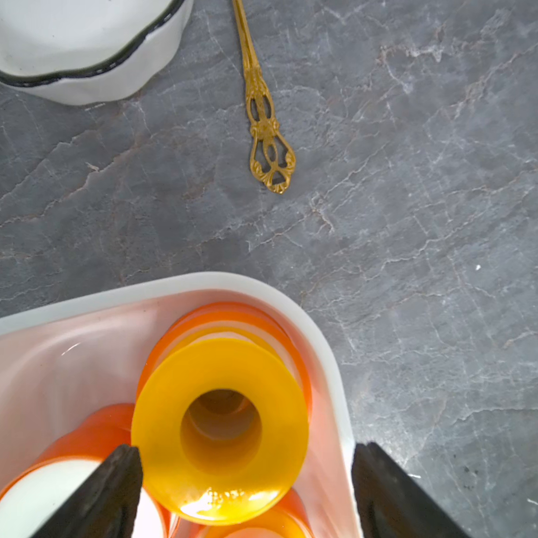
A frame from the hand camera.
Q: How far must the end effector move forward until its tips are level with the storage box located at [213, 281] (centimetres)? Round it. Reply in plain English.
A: The gripper's remaining advance to be level with the storage box located at [213, 281] is 4 centimetres.
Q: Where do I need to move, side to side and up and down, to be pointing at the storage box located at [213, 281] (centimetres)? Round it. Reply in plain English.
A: To point right at the storage box located at [213, 281], I need to shift 1 centimetre to the left and 4 centimetres up.
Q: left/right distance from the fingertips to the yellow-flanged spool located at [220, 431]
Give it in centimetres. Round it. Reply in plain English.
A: The lateral move that lines the hand up with the yellow-flanged spool located at [220, 431] is 1 centimetre to the left.
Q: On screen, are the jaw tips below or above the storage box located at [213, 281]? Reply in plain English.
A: In the photo, the jaw tips are below the storage box located at [213, 281].
